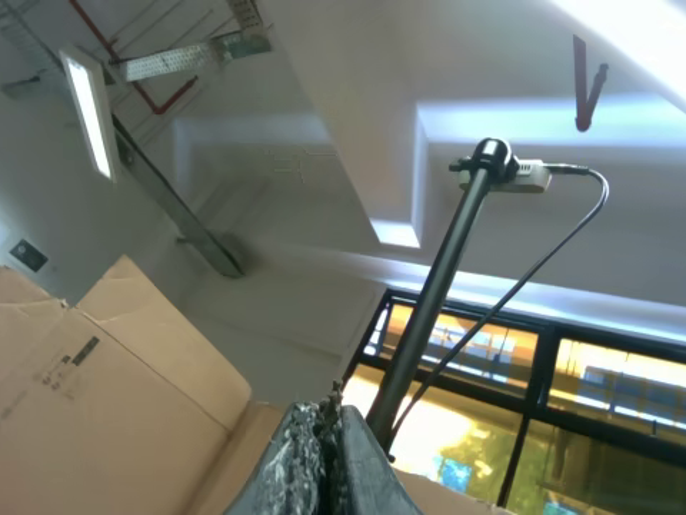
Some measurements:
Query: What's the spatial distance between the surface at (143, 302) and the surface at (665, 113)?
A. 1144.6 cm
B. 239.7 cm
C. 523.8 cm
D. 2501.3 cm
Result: B.
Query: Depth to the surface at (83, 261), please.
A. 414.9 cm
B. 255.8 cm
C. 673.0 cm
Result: A.
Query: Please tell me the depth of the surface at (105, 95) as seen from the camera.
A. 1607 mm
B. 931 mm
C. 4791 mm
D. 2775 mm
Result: D.
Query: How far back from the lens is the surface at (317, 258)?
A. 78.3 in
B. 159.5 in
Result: B.
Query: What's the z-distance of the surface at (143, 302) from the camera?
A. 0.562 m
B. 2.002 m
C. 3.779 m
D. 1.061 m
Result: D.
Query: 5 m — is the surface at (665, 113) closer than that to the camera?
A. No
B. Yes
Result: B.
